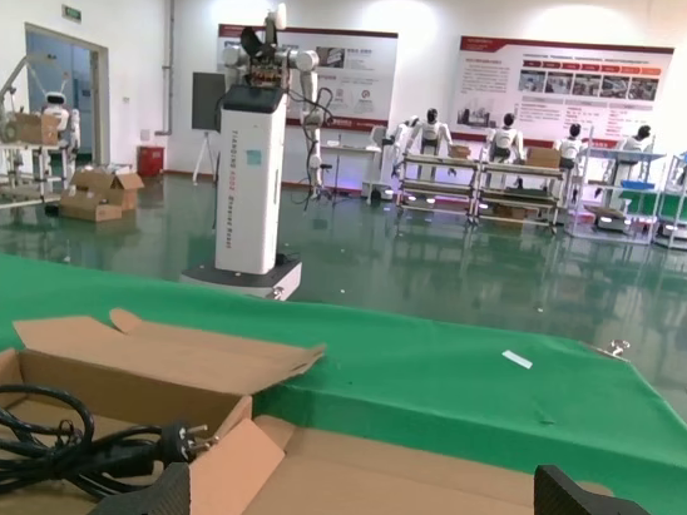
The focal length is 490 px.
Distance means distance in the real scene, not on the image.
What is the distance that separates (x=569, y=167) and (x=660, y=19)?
2.099m

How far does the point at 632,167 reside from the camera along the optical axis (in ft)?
18.335

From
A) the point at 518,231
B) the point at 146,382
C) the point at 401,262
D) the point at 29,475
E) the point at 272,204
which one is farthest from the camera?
the point at 518,231

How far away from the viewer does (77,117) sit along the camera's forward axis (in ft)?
16.747

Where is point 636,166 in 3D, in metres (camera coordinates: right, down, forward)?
(3.255, -1.017, 5.580)

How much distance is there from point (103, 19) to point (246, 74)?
444.3 cm

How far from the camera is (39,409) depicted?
458mm

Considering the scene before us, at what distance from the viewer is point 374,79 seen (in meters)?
6.277

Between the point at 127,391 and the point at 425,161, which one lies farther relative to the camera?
the point at 425,161

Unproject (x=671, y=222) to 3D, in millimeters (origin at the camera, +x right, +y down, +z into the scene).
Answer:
(3463, -369, 5291)

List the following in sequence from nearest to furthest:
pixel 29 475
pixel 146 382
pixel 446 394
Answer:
pixel 29 475
pixel 146 382
pixel 446 394

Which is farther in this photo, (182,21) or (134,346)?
(182,21)

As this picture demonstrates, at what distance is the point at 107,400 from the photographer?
457mm

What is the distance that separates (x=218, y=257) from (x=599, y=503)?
8.579ft

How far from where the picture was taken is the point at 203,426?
0.406 metres

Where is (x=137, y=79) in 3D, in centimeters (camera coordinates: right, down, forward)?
(-271.2, -234.1, 638.9)

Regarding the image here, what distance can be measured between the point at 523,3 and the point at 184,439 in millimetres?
6804

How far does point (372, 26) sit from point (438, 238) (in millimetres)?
2999

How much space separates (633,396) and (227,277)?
2.178m

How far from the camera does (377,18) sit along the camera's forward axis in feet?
20.199

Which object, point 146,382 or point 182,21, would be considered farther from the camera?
point 182,21

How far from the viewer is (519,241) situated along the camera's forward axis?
511.5cm

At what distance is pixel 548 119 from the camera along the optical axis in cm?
608.9
